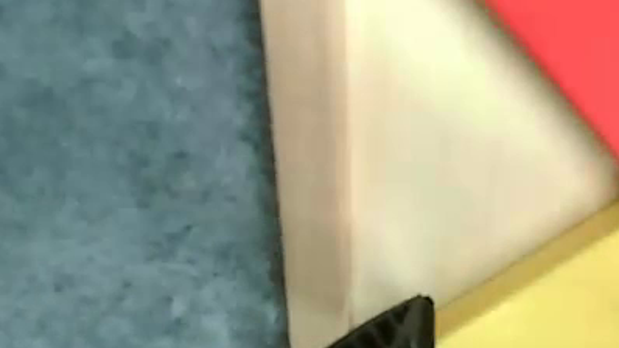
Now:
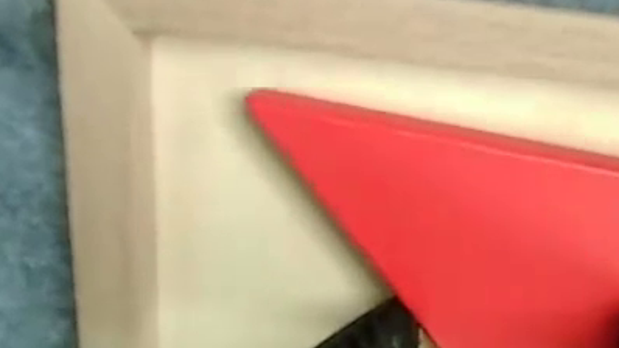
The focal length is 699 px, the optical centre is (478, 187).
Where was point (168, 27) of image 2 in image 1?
out of view
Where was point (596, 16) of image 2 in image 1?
out of view
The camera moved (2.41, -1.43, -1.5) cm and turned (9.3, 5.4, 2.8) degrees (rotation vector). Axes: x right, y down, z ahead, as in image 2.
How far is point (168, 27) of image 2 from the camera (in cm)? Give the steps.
In image 1: out of view, so can't triangulate
Depth by eye ≈ 10.7 cm
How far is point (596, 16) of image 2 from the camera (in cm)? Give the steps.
In image 1: out of view, so can't triangulate
Depth by eye ≈ 11.1 cm
